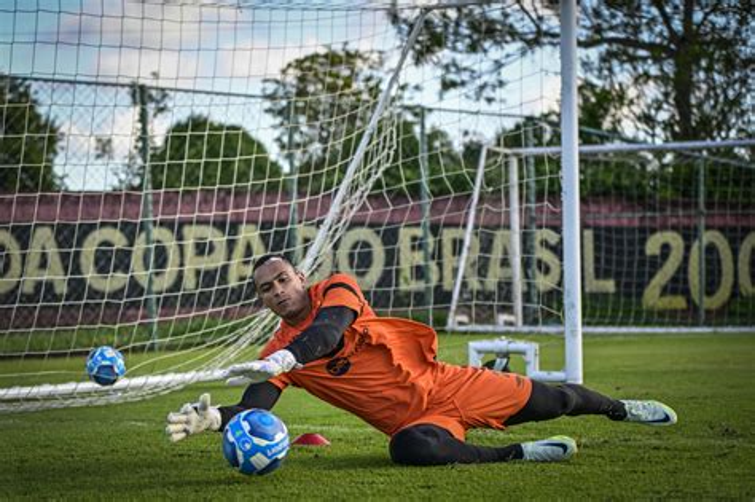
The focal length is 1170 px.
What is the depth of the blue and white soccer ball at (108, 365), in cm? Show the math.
Opposite edges: (85, 366), (125, 366)
True size: about 24.0 cm
Apparent size = 125 - 85 = 40 px
Depth = focal length * true size / apparent size = 1170 * 24.0 / 40 = 702.0 cm
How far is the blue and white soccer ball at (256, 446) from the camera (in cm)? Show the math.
Opposite edges: (222, 441), (290, 441)
True size: about 26.0 cm
Apparent size = 290 - 222 = 68 px
Depth = focal length * true size / apparent size = 1170 * 26.0 / 68 = 447.4 cm
